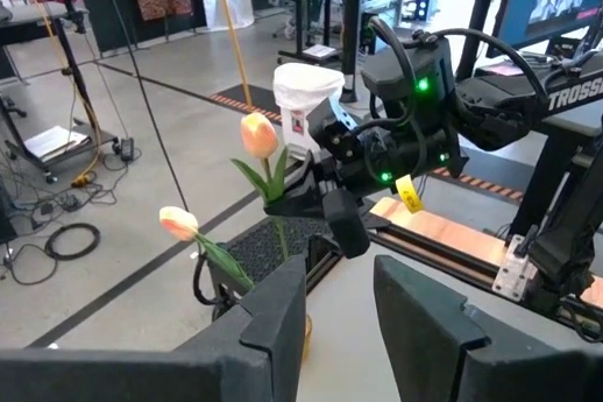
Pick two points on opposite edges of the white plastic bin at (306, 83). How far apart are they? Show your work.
Actual span ≈ 62.3 cm
Edge pixels: (291, 156), (311, 66)
Span in pixels = √((311 - 291)² + (156 - 66)²) = 92 px
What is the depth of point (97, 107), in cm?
348.7
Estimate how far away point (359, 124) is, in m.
0.373
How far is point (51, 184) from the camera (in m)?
2.512
